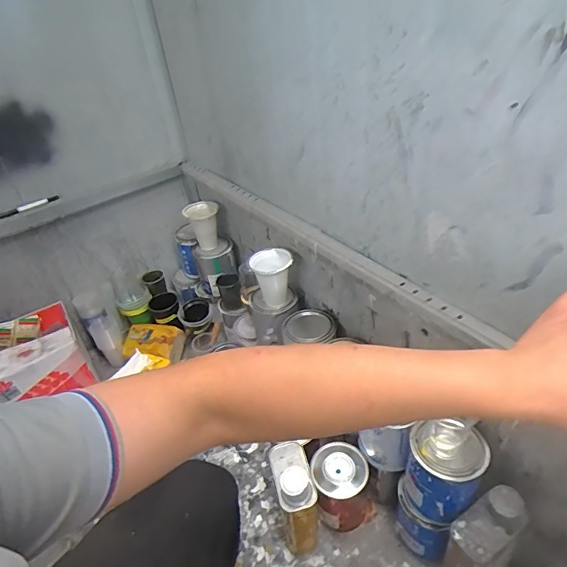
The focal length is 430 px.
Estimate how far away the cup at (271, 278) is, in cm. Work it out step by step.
Opposite edges: (274, 247), (274, 309)
Actual size ≈ 12.8 cm
Size in the image = 309 - 247 = 62 px
Depth = focal length · actual size / size in the image = 430 · 12.8 / 62 = 88.8 cm
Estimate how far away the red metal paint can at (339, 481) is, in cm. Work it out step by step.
Opposite edges: (331, 442), (350, 531)
Actual size ≈ 16.8 cm
Size in the image = √((350 - 331)² + (531 - 442)²) = 91 px
Depth = focal length · actual size / size in the image = 430 · 16.8 / 91 = 79.4 cm
